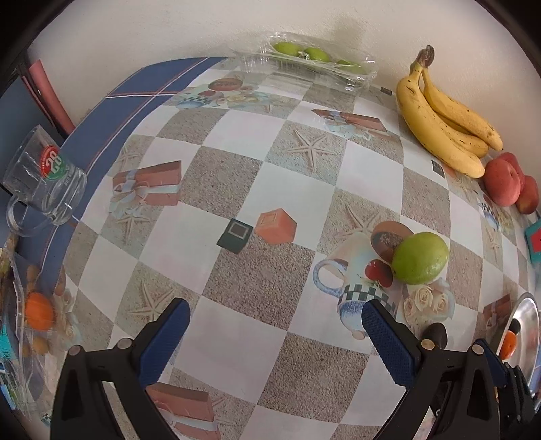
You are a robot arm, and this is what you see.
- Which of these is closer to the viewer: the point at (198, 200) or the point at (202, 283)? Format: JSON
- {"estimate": "point at (202, 283)"}
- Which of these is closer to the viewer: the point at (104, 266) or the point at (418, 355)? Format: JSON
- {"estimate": "point at (418, 355)"}
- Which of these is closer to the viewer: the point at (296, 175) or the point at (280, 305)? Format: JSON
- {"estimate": "point at (280, 305)"}
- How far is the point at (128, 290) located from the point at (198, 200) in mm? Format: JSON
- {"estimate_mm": 99}
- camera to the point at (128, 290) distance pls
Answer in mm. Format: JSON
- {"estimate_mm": 140}
